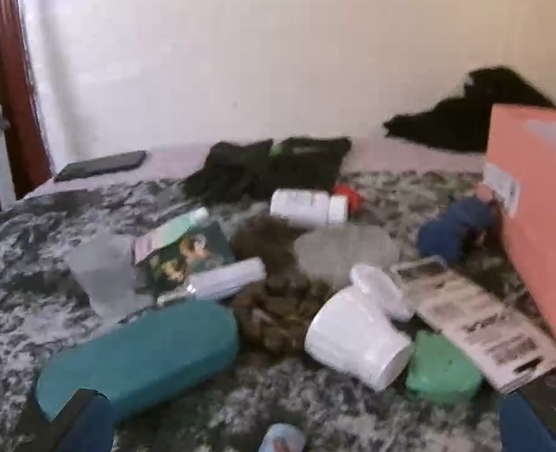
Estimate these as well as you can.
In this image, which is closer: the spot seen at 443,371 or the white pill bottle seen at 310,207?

spot seen at 443,371

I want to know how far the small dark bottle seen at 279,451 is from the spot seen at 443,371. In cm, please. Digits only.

12.2

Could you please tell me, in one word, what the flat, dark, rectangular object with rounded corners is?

Phone

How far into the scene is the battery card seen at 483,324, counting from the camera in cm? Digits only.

32.2

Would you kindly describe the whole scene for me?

A cluttered assortment of items is spread over a surface with a mottled black, grey and white pattern, in front of a plain pale wall. Among them are a teal oblong case, a white cup-shaped container, a small white bottle, a clear plastic cup and some flat printed packaging. Dark fabric items lie towards the back, and parts of the gripper show at the bottom corners.

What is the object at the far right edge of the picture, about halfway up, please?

It is a salmon-pink box with a pale label on its side.

